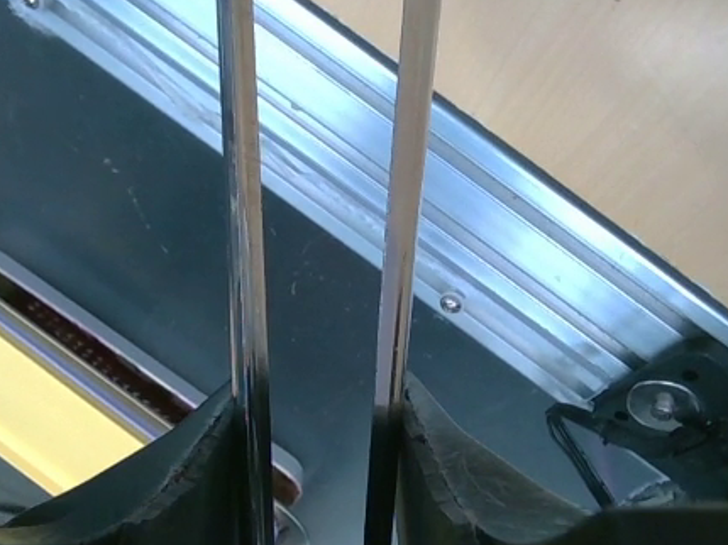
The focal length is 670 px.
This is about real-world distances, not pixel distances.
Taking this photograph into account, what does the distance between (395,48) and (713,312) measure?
15.6 cm

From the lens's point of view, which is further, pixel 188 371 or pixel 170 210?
pixel 188 371

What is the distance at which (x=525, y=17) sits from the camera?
8.75 inches

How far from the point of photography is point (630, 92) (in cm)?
22.2

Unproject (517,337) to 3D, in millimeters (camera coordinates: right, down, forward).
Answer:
(70, 30, 307)

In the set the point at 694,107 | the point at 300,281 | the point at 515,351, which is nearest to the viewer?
the point at 694,107

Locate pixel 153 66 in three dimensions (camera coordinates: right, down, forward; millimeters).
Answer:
(-95, -92, 300)

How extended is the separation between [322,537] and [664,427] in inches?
12.39

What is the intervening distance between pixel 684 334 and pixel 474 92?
12.8 centimetres

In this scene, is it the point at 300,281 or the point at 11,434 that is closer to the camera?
the point at 300,281

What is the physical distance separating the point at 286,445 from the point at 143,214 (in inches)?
7.42

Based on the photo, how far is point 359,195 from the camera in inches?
11.69

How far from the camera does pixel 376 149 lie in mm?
278

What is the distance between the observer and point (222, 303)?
0.391 metres

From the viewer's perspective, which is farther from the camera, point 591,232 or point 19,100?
point 19,100

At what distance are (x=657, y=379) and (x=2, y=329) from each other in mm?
394

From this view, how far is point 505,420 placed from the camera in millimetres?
346

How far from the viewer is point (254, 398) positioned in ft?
0.410

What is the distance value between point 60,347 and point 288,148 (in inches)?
9.31

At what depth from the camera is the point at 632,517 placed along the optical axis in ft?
0.109

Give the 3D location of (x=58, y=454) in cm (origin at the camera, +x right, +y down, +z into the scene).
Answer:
(-24.7, 14.7, 52.6)

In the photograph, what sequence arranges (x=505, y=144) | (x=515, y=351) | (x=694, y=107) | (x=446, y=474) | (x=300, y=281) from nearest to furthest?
(x=446, y=474)
(x=694, y=107)
(x=505, y=144)
(x=515, y=351)
(x=300, y=281)

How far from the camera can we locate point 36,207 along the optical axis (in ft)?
1.340
